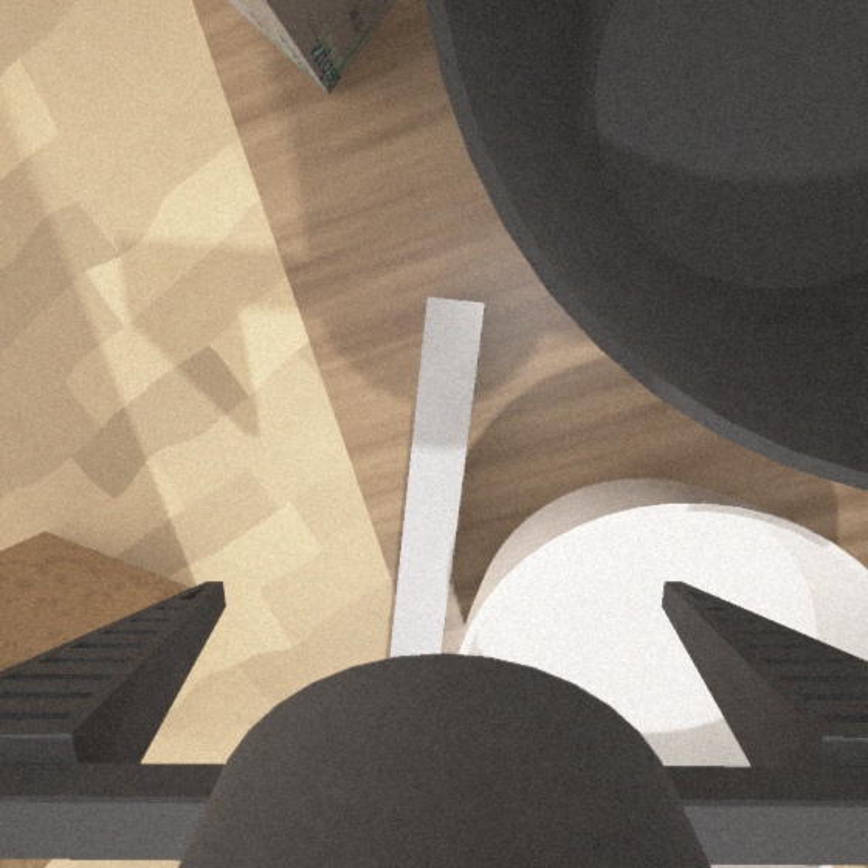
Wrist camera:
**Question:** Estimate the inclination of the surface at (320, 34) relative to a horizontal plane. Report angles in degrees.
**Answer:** 90

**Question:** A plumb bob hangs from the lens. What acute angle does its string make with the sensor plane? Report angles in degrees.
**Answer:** 78

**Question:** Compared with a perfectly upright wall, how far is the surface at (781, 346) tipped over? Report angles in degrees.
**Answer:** 29

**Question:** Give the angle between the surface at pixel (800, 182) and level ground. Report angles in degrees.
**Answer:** 0

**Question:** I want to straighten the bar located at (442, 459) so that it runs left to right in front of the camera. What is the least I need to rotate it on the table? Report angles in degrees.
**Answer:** 84

